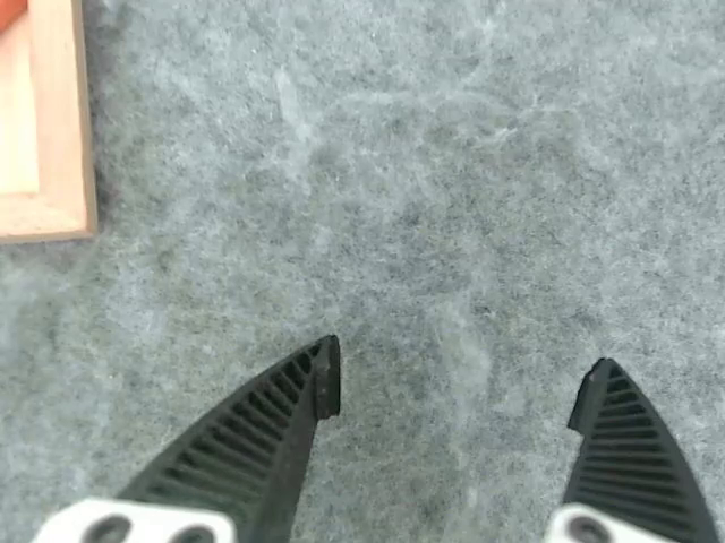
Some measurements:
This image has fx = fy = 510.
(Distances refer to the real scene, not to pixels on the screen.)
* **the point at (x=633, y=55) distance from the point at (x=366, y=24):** 97mm.
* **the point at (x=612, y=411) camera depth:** 103mm.
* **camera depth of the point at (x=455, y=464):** 146mm.
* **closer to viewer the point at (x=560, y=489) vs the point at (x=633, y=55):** The point at (x=560, y=489).
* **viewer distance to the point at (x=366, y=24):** 155mm.
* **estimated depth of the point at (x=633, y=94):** 179mm.
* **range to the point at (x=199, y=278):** 134mm.
